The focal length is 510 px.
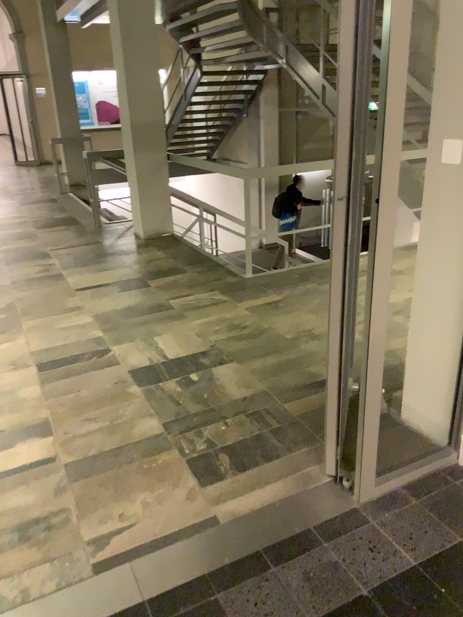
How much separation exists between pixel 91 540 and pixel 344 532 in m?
0.87

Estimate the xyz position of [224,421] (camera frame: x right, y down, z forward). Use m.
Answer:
(-0.03, 0.57, 2.41)

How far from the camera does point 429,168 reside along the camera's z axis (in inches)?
63.5

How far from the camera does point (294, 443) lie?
87.6 inches

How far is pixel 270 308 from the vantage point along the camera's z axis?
145 inches

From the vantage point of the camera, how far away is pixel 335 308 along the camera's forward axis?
171 centimetres

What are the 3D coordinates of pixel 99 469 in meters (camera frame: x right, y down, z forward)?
(-0.54, 0.69, 2.11)

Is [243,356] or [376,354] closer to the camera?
[376,354]

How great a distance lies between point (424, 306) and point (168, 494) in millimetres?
1180

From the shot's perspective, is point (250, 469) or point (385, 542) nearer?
point (385, 542)

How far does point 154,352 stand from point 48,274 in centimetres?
197

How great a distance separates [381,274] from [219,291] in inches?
101

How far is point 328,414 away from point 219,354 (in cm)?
126

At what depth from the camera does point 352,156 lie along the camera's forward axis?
5.02 feet

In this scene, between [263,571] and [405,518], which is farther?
[405,518]

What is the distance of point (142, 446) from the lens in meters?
2.25

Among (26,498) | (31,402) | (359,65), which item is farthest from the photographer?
(31,402)

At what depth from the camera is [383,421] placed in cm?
232

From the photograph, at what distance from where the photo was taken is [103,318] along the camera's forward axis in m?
3.63

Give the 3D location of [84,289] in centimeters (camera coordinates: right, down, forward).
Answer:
(-120, -10, 421)

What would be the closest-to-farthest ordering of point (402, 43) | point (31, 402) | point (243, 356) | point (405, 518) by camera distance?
1. point (402, 43)
2. point (405, 518)
3. point (31, 402)
4. point (243, 356)

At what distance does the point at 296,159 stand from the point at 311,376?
2300 millimetres

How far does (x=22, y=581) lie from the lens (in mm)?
1627
